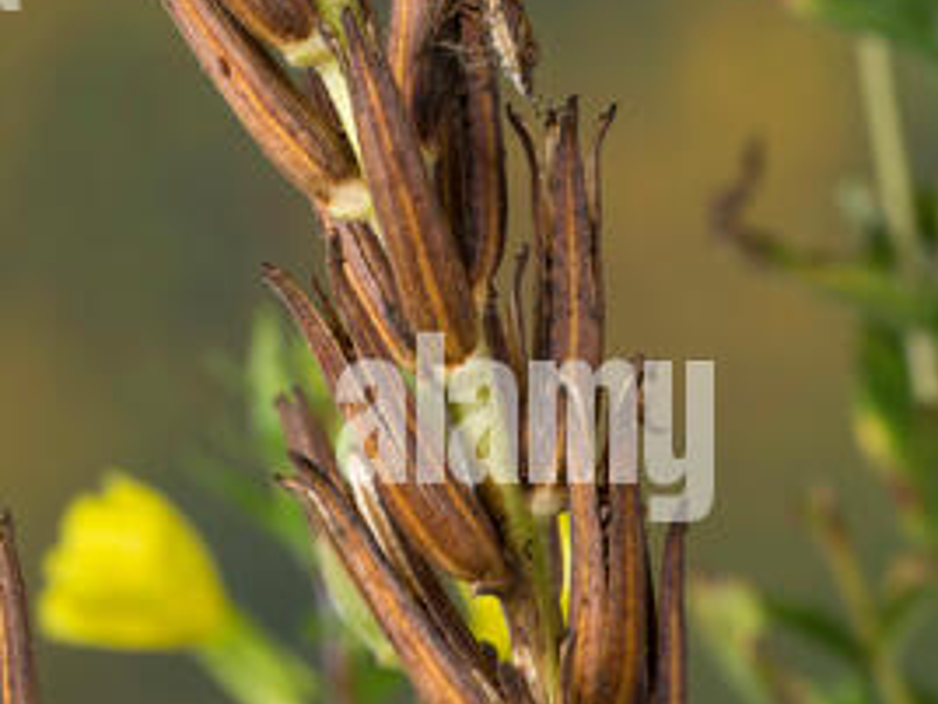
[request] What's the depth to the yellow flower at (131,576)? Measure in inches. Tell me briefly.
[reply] 16.3 in, roughly.
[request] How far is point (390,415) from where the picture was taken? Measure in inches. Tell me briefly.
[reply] Around 9.6 in.
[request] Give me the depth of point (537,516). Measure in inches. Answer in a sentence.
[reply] The camera is 9.7 in from point (537,516).
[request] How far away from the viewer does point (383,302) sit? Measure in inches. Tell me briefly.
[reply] 9.6 in, roughly.
